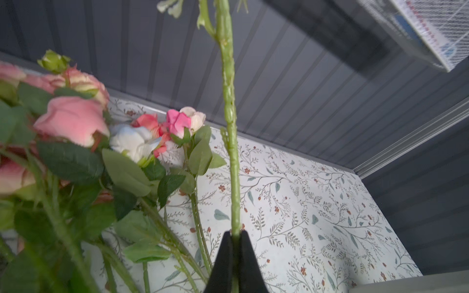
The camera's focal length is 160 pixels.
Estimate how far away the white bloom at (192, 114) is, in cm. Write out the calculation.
Real size: about 5.2 cm
Edge pixels: (188, 106), (200, 127)
Size in the image = sqrt((200 - 188)^2 + (127 - 106)^2) = 24 px
Distance from the camera = focal length * real size / size in the image = 160 * 5.2 / 24 = 34.7 cm
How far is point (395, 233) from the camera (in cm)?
60.4
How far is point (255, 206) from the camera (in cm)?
35.6
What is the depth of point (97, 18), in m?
0.30
